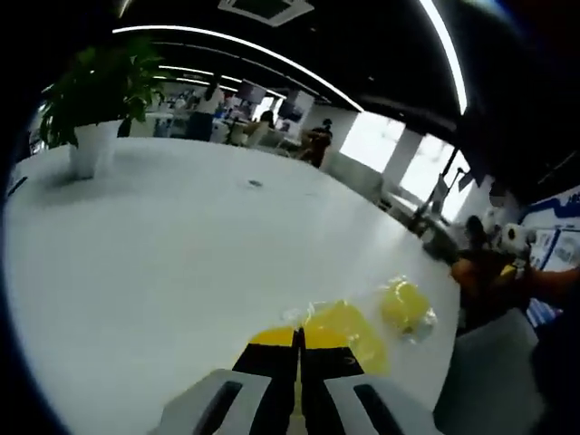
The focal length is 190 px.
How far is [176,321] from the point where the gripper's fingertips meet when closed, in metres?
0.112

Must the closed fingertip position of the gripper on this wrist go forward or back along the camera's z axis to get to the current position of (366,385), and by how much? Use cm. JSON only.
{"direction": "back", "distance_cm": 7.8}

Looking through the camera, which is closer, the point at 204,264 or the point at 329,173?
the point at 204,264

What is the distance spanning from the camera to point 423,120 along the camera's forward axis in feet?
9.966

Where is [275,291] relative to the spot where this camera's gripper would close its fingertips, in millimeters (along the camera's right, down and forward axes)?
(-26, 15, 96)

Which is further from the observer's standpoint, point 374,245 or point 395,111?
point 395,111

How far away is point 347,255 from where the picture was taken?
1.202 ft

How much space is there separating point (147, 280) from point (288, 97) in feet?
22.153

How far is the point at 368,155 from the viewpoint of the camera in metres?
4.620

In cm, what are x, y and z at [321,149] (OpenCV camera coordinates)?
(34.3, -138.3, 282.2)

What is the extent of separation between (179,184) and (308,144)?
2.882m

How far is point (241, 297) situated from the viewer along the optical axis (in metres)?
0.192

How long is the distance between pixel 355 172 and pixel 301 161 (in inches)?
14.64

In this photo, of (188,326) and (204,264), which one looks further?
(204,264)

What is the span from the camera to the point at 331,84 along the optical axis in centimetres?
349.7

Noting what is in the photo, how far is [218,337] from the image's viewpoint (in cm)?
14.2

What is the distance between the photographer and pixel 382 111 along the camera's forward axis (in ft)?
13.063

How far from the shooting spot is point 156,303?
13.7 cm

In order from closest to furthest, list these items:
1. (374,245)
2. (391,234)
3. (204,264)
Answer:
(204,264)
(374,245)
(391,234)

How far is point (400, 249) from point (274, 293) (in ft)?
1.497

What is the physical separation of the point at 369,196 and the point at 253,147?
1965 millimetres

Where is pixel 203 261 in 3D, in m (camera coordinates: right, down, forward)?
(-0.116, 0.031, 0.210)

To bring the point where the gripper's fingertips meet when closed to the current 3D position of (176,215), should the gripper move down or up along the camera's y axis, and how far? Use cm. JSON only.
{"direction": "up", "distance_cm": 8.4}

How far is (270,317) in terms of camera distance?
0.185 metres

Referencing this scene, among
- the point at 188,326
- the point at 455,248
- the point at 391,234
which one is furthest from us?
the point at 455,248

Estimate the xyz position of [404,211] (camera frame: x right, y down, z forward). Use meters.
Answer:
(1.203, -0.281, 1.958)

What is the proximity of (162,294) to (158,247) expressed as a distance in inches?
2.85
